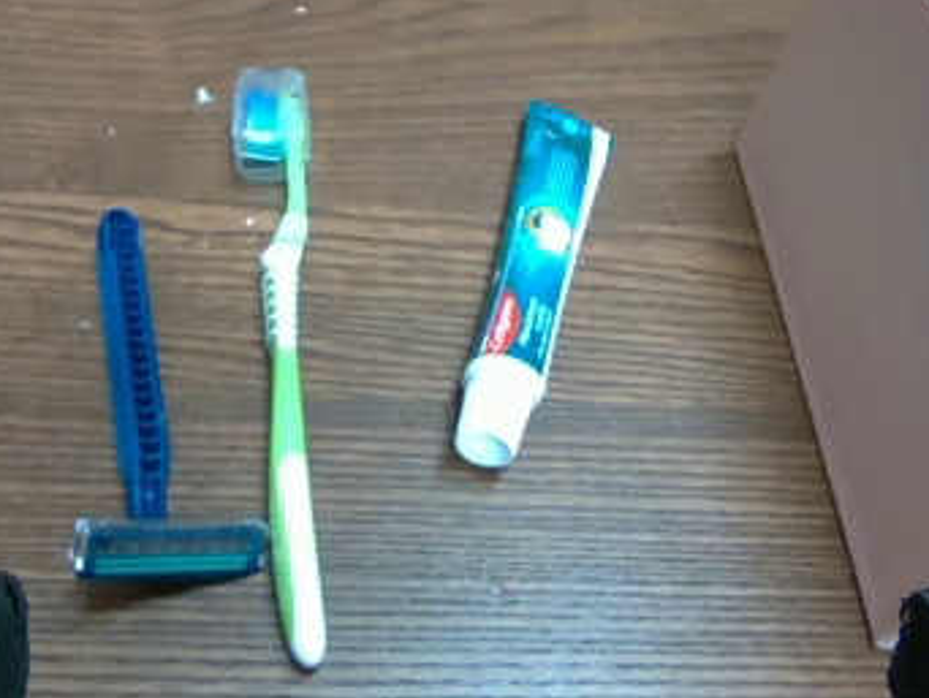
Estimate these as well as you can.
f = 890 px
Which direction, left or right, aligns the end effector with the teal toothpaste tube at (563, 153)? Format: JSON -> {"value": "right"}
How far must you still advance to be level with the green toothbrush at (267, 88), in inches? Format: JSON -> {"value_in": 8.6}
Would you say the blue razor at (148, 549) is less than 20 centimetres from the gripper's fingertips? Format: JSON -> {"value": true}
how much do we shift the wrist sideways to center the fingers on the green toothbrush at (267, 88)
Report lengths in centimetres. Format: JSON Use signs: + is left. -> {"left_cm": 6.6}
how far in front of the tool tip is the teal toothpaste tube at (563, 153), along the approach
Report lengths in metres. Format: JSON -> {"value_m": 0.215}
